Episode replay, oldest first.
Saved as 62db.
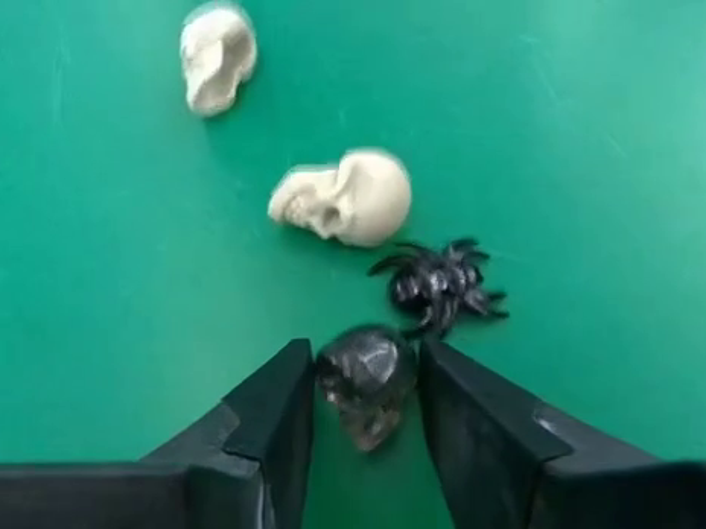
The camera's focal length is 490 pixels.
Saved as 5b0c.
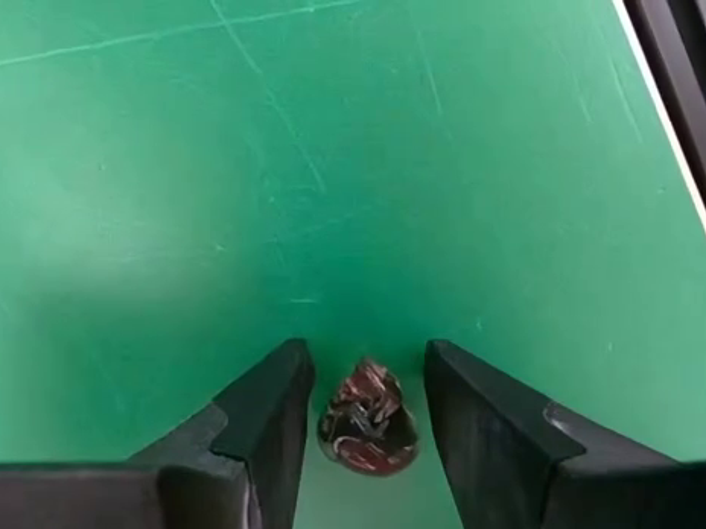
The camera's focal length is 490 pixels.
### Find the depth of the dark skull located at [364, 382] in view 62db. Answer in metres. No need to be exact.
0.10 meters

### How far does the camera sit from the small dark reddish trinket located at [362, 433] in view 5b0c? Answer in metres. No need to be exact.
0.10 meters

